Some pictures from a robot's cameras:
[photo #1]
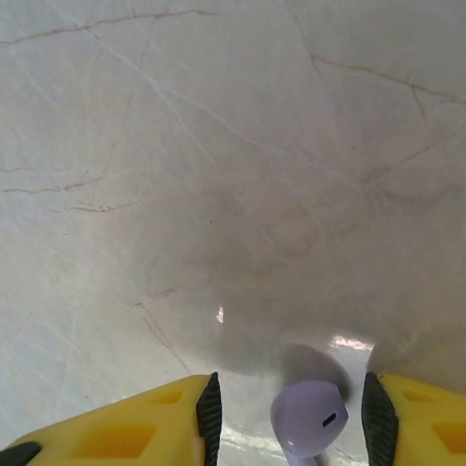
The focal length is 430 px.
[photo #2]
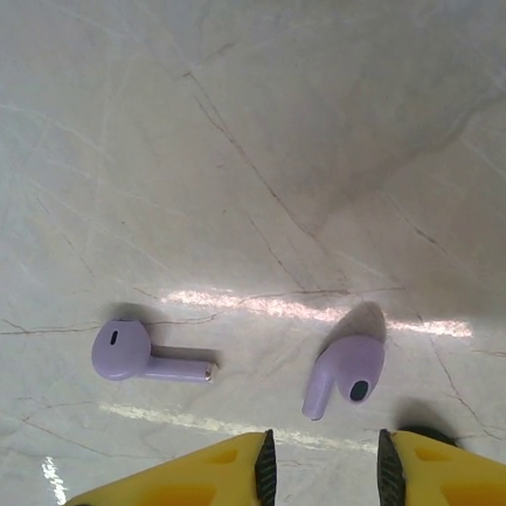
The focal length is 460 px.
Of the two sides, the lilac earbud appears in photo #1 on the right.
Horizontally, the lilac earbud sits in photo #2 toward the right.
